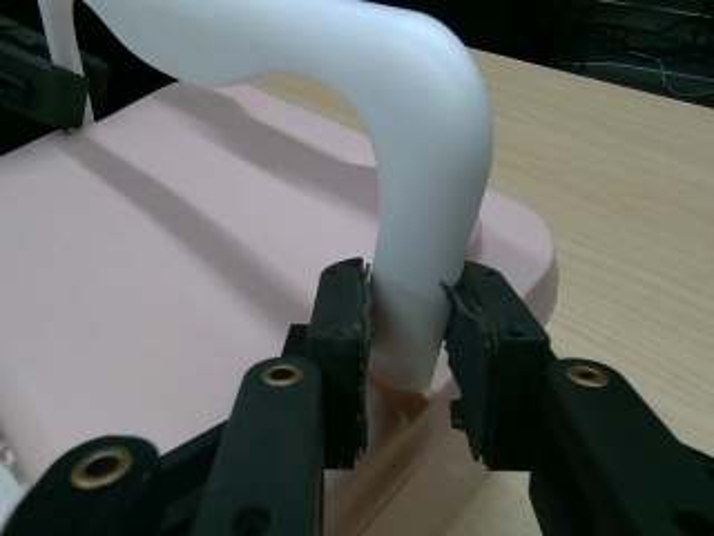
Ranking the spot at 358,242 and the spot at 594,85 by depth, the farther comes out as the spot at 594,85.
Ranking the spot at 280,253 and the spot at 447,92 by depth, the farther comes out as the spot at 280,253.
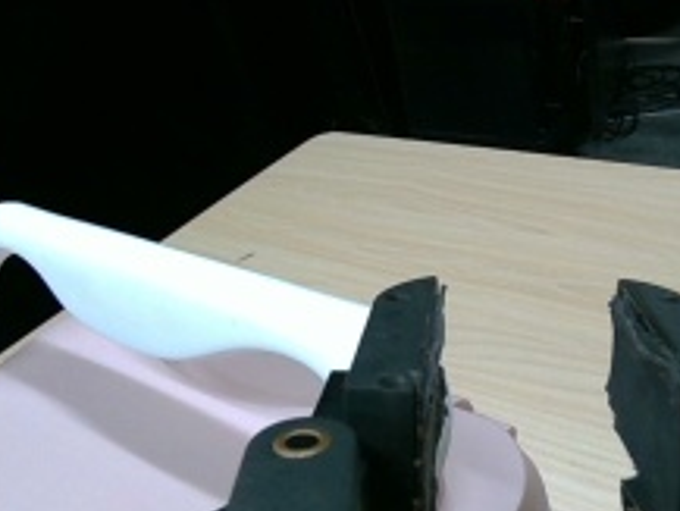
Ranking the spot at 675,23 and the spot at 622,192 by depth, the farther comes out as the spot at 675,23.
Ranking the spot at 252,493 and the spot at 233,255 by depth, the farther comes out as the spot at 233,255.
